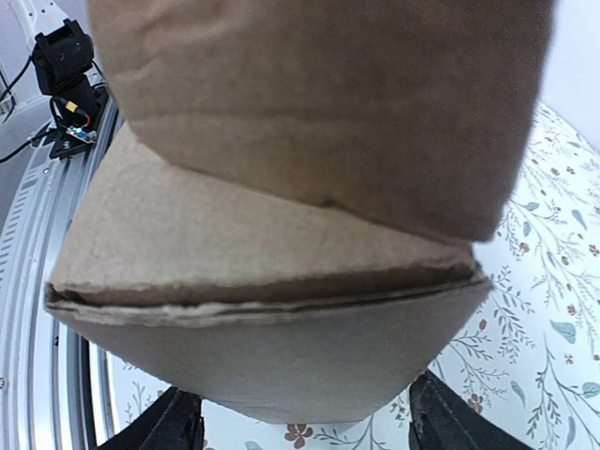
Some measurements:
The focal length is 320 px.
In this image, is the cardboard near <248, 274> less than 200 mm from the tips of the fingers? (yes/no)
yes
